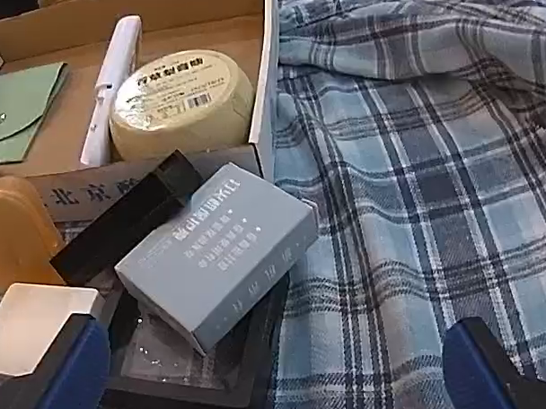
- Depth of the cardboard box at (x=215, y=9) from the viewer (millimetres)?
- approximately 380 millimetres
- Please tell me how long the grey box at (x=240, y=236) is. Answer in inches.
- approximately 2.5 inches
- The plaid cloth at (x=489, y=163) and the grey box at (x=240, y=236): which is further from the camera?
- the plaid cloth
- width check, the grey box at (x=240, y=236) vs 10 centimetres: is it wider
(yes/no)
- no
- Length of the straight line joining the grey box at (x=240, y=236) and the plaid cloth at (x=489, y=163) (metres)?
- approximately 0.131 metres
